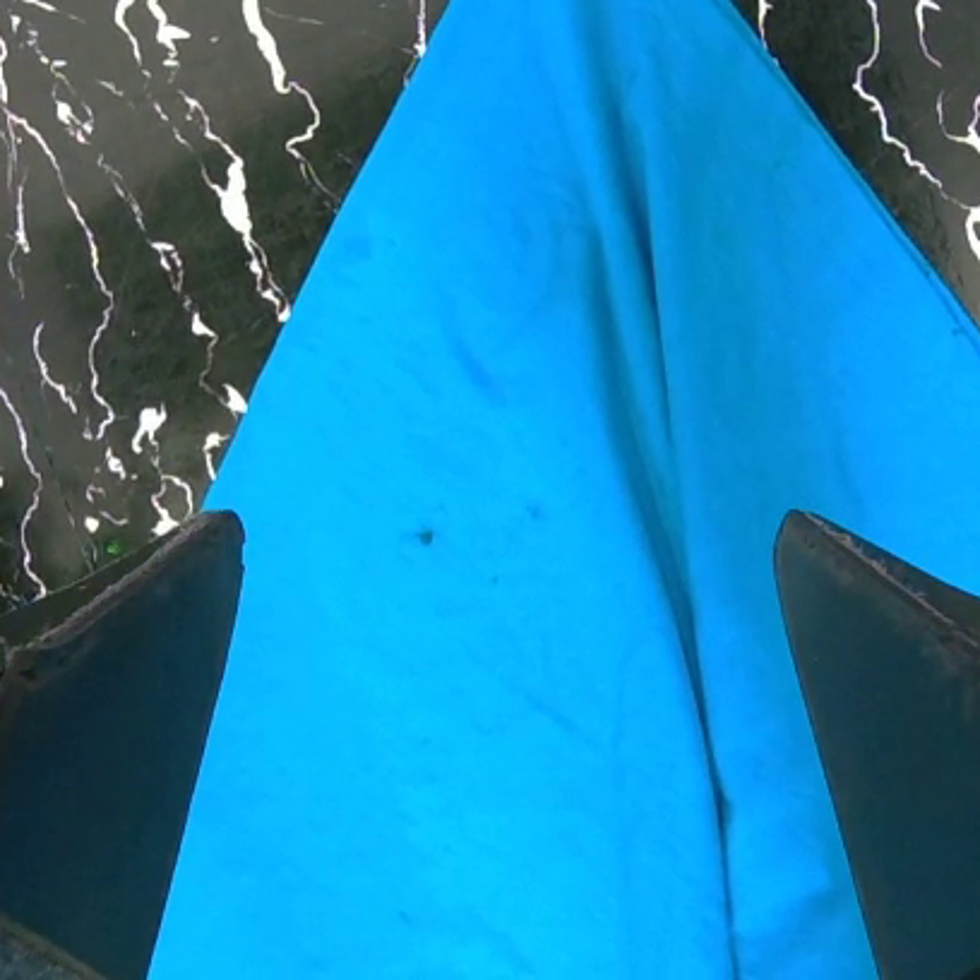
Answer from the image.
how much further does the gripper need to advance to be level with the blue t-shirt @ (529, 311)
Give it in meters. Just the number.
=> 0.174
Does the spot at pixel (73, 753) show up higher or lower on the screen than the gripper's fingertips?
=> lower
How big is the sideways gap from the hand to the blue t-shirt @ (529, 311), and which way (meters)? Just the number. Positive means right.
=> +0.007
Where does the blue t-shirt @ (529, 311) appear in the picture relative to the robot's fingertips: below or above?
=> above
